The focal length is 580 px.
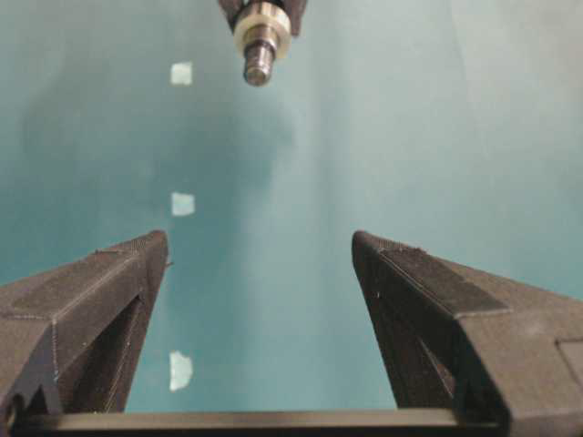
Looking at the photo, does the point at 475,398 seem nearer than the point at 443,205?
Yes

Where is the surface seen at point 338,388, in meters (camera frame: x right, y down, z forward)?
(0.027, 0.080, 0.268)

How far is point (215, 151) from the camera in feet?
1.023

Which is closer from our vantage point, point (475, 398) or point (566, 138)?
point (475, 398)

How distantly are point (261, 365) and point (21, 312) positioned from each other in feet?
0.632

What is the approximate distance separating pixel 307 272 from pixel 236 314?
41 mm

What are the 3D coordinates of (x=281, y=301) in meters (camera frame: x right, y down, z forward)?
(0.001, 0.042, 0.279)

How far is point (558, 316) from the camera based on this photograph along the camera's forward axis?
82 mm

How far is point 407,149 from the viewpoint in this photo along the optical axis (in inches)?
12.86

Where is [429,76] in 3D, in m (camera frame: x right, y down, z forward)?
(0.090, -0.084, 0.351)

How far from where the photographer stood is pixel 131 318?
0.425ft

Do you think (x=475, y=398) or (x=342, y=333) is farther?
(x=342, y=333)

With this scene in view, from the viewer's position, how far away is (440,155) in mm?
328

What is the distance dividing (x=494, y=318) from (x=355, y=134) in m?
0.253

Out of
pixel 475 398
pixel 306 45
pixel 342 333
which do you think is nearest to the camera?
pixel 475 398

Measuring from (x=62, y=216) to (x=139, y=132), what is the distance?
6.1cm

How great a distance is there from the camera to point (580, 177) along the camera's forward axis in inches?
13.16

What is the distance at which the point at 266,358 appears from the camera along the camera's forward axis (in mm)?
269

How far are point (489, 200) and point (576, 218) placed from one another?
52 millimetres

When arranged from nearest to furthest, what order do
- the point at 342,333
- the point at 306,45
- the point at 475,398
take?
the point at 475,398 → the point at 342,333 → the point at 306,45

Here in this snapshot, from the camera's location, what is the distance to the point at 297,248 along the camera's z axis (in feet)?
0.951

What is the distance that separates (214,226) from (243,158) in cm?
4.3

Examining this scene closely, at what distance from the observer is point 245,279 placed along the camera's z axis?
11.06 inches
